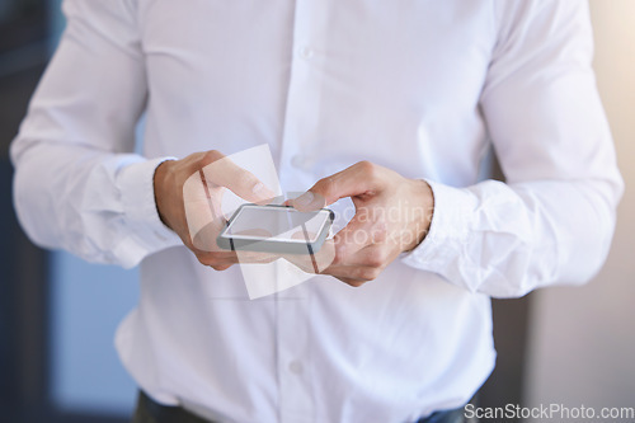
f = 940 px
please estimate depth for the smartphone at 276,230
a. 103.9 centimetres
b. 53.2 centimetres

a

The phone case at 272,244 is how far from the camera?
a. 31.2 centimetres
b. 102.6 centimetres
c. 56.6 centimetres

b

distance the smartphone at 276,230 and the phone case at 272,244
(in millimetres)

20 millimetres

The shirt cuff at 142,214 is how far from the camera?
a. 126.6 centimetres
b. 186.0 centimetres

a

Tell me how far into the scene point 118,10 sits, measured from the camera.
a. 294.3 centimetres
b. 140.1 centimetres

b

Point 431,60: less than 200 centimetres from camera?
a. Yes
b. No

a

